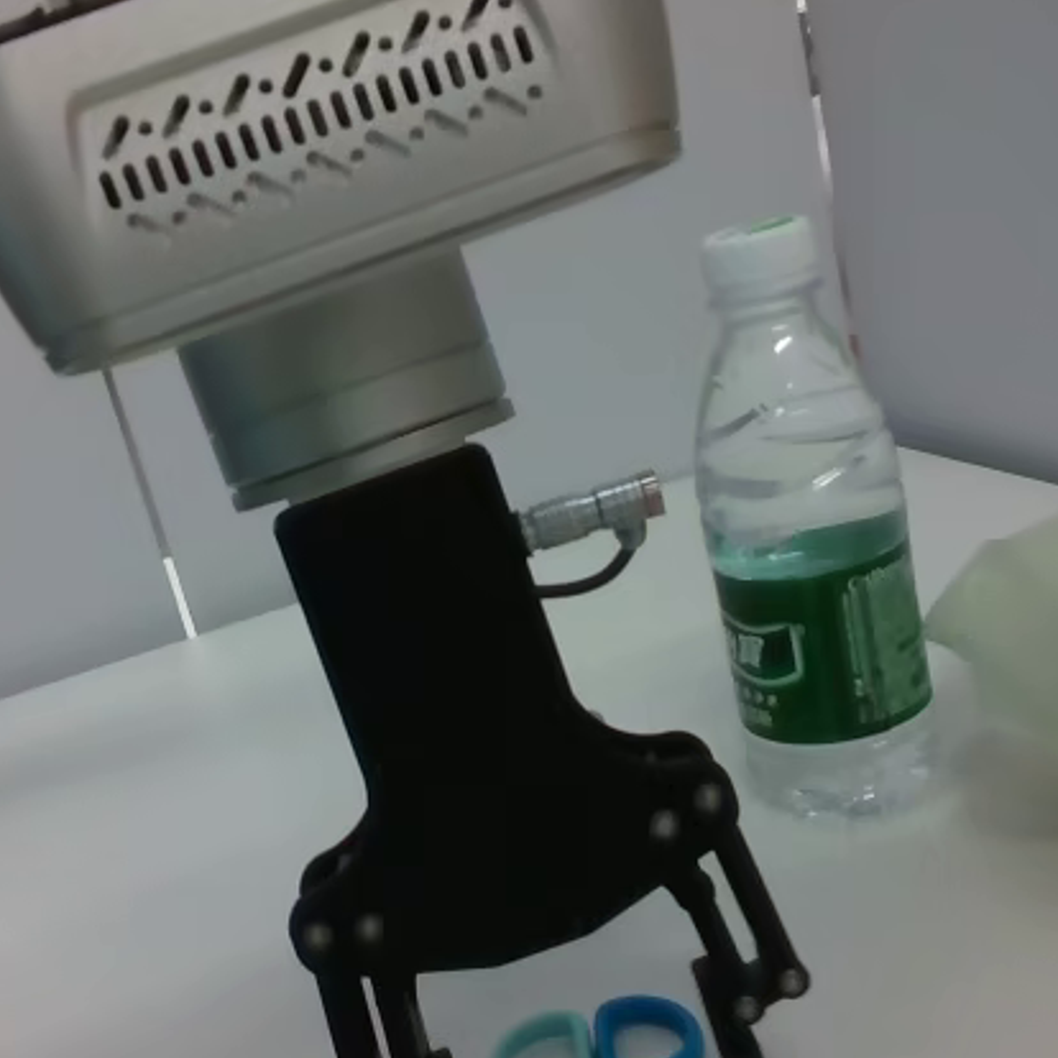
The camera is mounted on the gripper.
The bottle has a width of six centimetres.
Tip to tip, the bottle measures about eighteen centimetres.
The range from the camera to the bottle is forty-four centimetres.
